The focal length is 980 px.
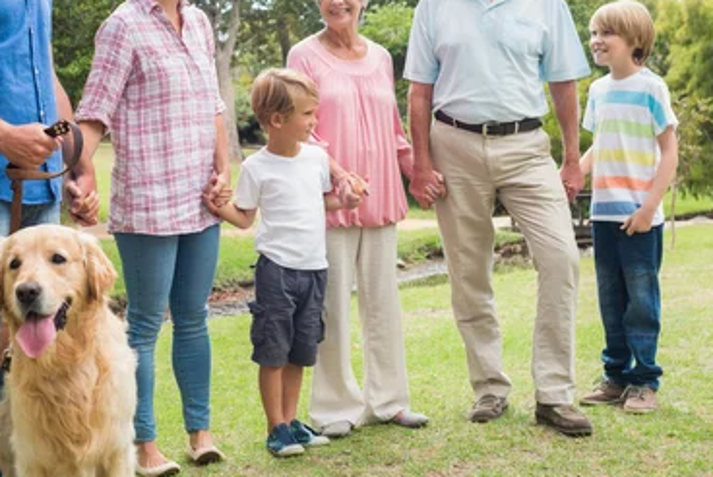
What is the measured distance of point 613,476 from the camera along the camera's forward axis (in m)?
4.28

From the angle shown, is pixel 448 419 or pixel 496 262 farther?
pixel 496 262

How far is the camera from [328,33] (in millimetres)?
4994

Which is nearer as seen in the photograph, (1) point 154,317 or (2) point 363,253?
(1) point 154,317

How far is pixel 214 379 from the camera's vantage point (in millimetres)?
7386

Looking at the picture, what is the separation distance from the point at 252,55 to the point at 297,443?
4399 centimetres

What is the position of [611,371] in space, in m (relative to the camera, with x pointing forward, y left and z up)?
(5.67, -1.44, -0.75)

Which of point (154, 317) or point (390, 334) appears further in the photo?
point (390, 334)

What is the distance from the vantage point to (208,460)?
461 cm

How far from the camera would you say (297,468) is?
14.8 ft

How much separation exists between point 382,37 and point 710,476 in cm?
2700

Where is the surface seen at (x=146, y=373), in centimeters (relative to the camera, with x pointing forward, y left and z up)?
(437, 94, -60)

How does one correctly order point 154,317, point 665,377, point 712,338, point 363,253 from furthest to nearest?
point 712,338 > point 665,377 > point 363,253 > point 154,317

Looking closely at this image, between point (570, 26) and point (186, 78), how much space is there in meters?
2.08

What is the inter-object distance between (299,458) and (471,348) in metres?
1.20

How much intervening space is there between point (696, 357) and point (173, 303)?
3973 millimetres

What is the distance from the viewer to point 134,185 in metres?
4.20

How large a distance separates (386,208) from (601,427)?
60.5 inches

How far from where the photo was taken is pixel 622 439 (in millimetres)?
4803

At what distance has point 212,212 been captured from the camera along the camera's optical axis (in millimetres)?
4408

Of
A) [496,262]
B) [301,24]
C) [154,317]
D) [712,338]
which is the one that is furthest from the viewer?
[301,24]

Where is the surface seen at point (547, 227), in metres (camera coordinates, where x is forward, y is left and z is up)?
(5.09, -0.98, 0.06)

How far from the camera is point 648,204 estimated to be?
5.25m
